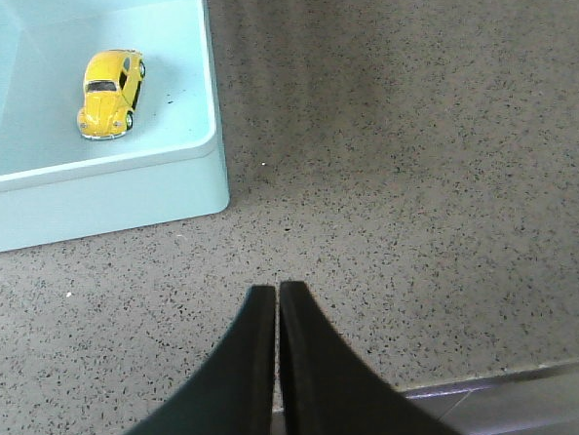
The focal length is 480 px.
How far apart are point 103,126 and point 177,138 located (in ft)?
0.221

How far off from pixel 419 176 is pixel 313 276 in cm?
12.8

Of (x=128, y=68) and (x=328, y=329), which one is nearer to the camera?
(x=328, y=329)

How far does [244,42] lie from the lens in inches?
20.08

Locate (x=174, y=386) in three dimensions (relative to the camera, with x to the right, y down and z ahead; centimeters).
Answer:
(-8.0, 11.7, 34.1)

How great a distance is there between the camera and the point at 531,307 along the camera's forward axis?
34.3cm

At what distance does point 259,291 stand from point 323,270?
267 millimetres

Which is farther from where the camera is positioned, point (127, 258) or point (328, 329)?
point (127, 258)

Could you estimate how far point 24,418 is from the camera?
34.2 cm

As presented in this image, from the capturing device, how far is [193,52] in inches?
19.90

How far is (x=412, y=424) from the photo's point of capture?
6.5 centimetres

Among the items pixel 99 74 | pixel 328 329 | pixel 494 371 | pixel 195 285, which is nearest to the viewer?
pixel 328 329

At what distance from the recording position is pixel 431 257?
0.369 metres

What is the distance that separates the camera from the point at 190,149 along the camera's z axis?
0.313m

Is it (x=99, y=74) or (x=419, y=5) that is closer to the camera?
(x=99, y=74)

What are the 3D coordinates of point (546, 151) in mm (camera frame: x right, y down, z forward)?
(217, -56, 405)

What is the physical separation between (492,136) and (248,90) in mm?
234

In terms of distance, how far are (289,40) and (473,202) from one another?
0.259 meters

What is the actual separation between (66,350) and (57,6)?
0.394 metres

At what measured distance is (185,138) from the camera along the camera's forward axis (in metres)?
0.448

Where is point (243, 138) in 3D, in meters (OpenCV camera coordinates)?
(-0.043, -0.073, 0.444)

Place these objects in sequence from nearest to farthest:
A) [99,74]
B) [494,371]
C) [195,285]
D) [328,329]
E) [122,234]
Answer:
[328,329] → [494,371] → [195,285] → [122,234] → [99,74]

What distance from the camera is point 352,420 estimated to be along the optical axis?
66mm
